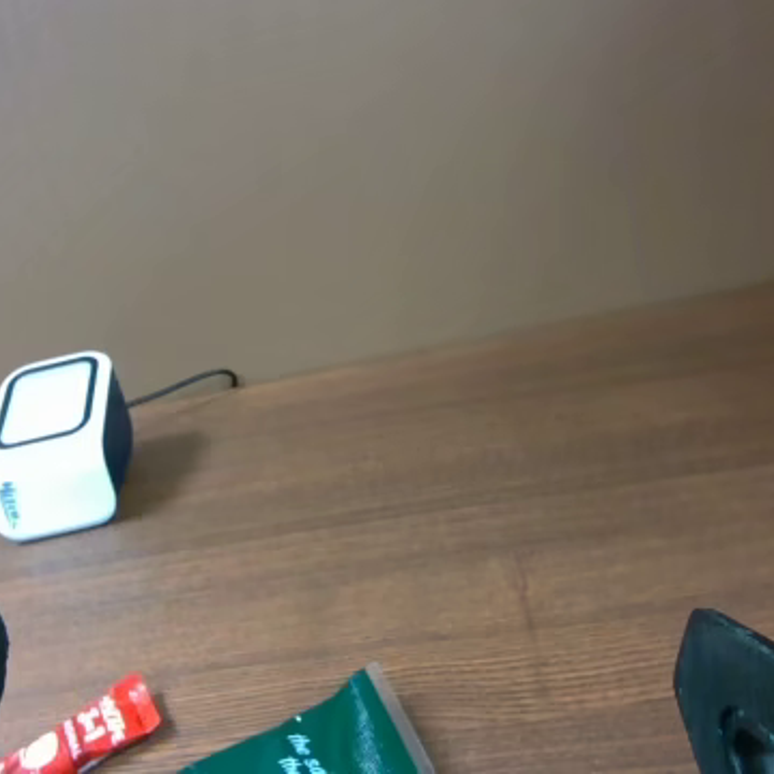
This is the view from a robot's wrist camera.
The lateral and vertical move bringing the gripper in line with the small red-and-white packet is 10.2 centimetres left and 19.5 centimetres down.
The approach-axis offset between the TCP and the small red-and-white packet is 14.8 centimetres.
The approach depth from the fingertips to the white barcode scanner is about 34.3 centimetres.
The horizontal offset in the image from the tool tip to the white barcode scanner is 19.4 centimetres left.
